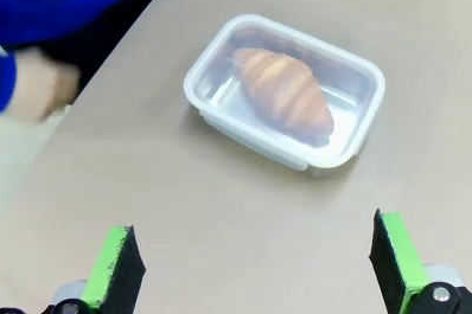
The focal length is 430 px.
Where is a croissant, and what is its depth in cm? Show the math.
Pixel: (282, 89)
Edges: (255, 110), (316, 80)
Span in pixels = sqrt((316 - 255)**2 + (110 - 80)**2) = 68 px
True span ~ 7.6 cm
Depth = focal length * true span / span in pixels = 430 * 7.6 / 68 = 48.1 cm
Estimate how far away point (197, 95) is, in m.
0.463
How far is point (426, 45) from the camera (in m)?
0.521
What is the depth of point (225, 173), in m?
0.455
